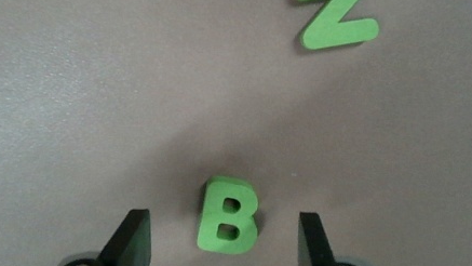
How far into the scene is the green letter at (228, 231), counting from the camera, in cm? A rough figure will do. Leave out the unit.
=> 18
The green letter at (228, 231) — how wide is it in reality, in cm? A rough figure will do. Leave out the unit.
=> 2
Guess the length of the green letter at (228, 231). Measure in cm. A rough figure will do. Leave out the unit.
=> 3
